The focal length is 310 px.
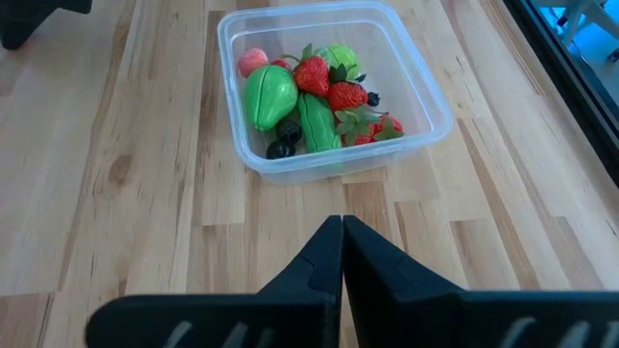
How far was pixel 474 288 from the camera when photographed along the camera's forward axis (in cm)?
25.8

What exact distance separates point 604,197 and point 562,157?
0.053 m

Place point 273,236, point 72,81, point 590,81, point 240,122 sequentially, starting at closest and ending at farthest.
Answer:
point 240,122
point 273,236
point 72,81
point 590,81

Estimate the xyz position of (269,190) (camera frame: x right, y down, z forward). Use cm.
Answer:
(-4.1, 1.4, 28.2)

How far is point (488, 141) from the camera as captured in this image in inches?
12.95

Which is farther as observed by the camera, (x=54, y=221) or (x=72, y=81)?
(x=72, y=81)

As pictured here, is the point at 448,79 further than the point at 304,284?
Yes

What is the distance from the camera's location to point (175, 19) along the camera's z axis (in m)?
0.373

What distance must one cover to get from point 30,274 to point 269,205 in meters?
0.185

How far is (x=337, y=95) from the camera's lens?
0.307 meters

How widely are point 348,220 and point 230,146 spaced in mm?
222

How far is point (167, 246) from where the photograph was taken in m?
0.252

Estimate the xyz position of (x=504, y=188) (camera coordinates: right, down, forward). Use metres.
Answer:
(0.184, 0.013, 0.304)

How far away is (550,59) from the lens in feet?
1.277

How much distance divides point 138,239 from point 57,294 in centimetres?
6.4

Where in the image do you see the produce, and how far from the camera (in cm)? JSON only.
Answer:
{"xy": [311, 100], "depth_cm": 29.6}

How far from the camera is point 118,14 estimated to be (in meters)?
0.370

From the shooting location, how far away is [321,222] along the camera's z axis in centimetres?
27.2
